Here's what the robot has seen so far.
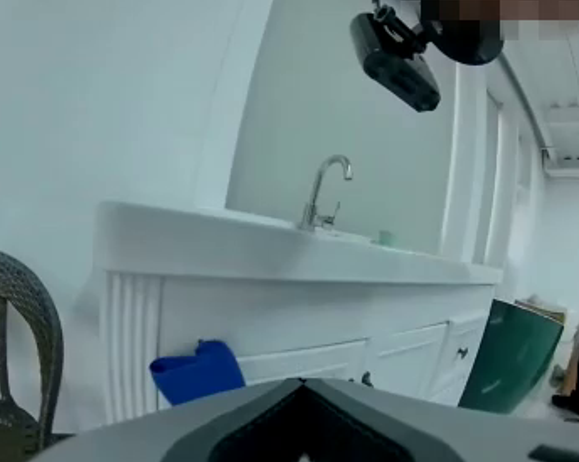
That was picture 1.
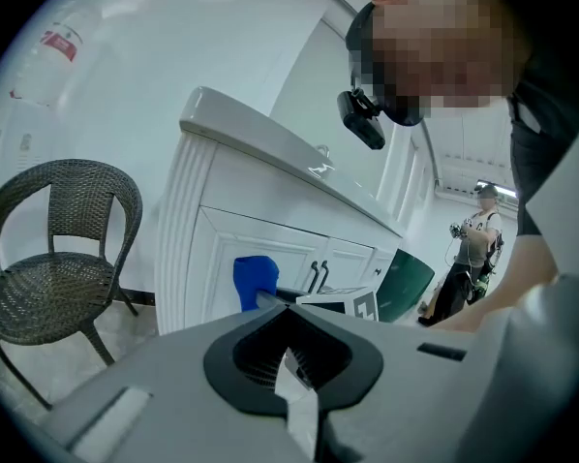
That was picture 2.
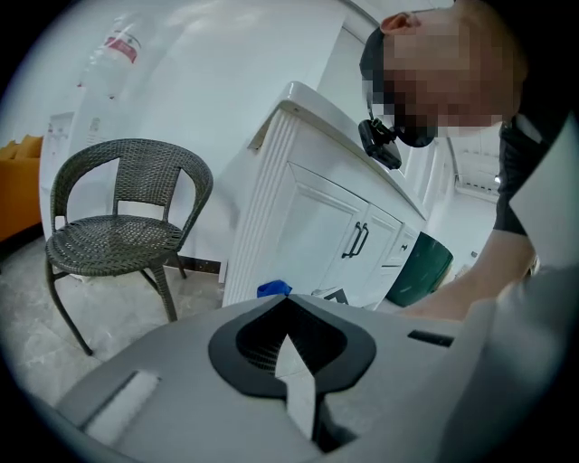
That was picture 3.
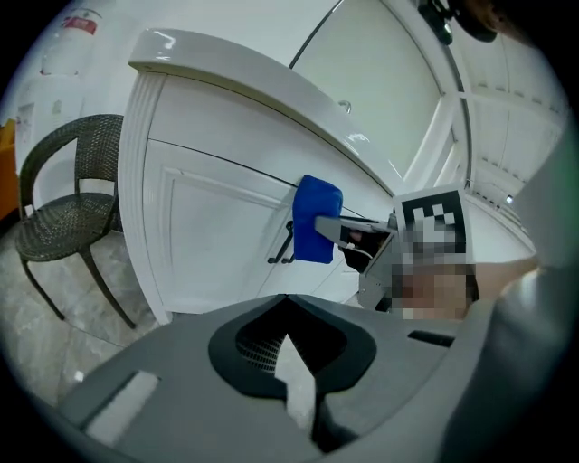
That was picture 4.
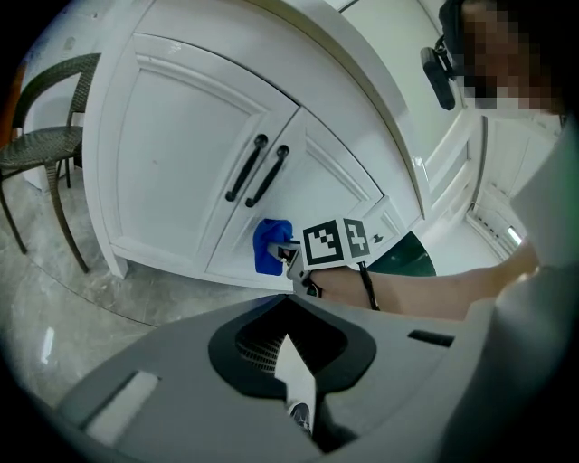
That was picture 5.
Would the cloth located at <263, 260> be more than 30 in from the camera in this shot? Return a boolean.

False

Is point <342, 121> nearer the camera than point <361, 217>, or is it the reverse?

Point <342, 121>

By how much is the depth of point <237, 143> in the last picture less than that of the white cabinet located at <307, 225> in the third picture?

5.8 in

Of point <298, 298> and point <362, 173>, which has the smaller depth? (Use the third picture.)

Point <298, 298>

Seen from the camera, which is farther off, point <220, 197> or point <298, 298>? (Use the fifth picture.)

Point <220, 197>

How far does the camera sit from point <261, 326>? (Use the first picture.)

10.2 in

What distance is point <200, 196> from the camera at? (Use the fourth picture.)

7.7 in

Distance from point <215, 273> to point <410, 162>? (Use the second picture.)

126.8 in

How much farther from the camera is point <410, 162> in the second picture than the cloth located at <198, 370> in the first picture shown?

73.0 in

